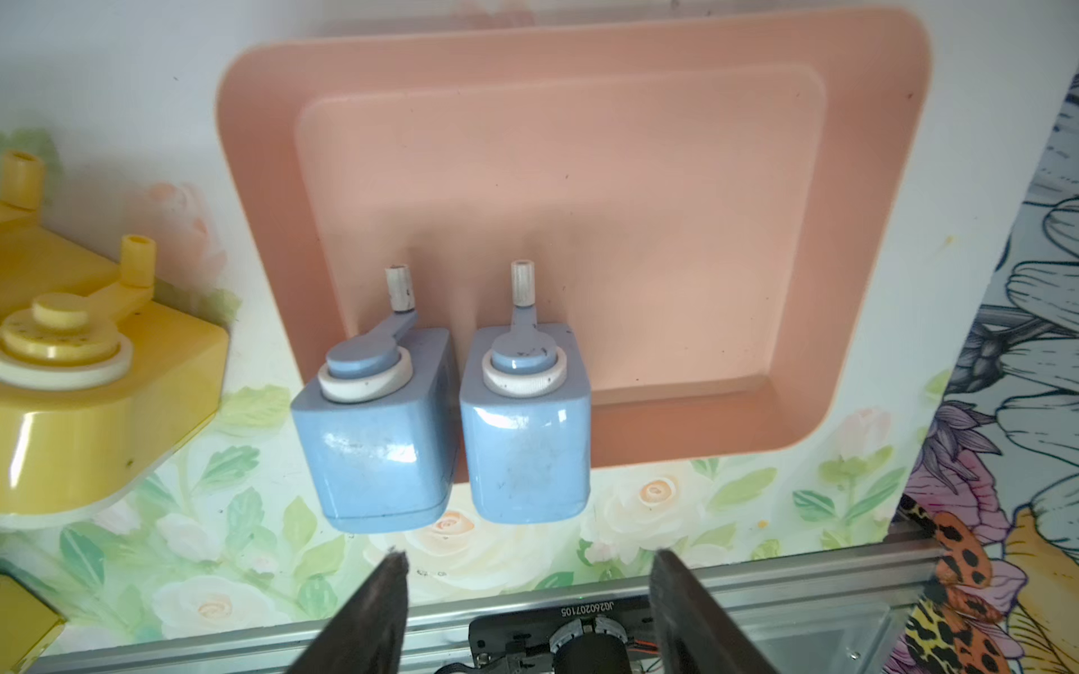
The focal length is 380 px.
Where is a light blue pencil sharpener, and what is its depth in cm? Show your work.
Pixel: (526, 391)
Opposite edges: (460, 392), (590, 392)
Size in the image = 590 - 460 = 130 px
Real size ≈ 5.1 cm
Distance = focal length × real size / size in the image = 380 × 5.1 / 130 = 14.9 cm
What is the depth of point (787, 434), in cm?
21.8
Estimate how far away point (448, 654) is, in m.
0.33
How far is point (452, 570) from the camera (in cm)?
28.8
